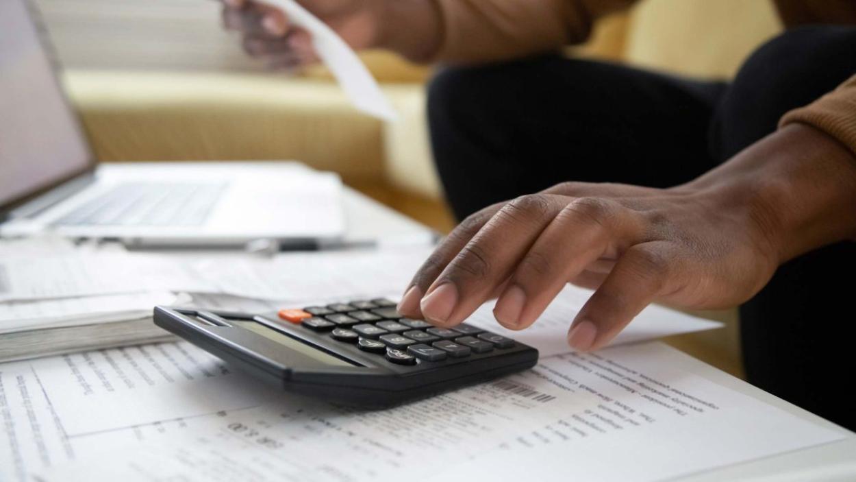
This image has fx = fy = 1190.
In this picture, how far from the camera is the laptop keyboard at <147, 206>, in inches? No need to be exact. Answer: Around 32 inches.
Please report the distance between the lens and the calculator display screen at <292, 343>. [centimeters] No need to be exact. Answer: Around 49 centimeters.
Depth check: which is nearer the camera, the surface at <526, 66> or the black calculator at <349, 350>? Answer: The black calculator at <349, 350>.
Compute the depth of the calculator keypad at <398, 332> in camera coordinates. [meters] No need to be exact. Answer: Around 0.50 meters.
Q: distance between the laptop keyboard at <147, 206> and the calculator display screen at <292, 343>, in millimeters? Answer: Around 364 millimeters.
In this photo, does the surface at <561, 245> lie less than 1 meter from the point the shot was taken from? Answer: Yes.
